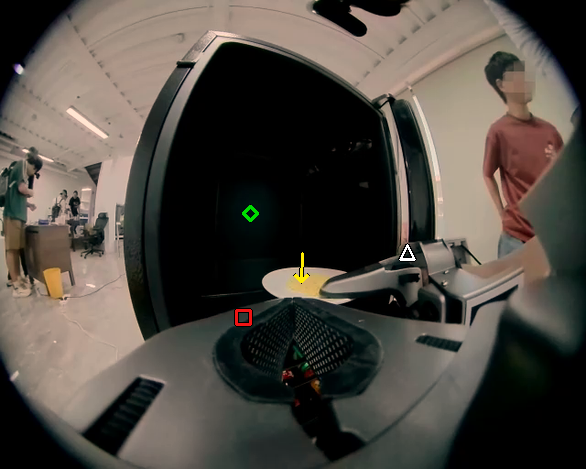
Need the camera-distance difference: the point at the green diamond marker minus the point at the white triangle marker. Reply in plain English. It's 26.8 centimeters deeper.
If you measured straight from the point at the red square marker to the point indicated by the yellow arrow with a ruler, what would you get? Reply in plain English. About 13.3 centimeters, straight-line.
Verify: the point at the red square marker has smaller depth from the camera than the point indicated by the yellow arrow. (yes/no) Yes
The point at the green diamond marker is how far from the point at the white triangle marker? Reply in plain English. 38.2 centimeters or so.
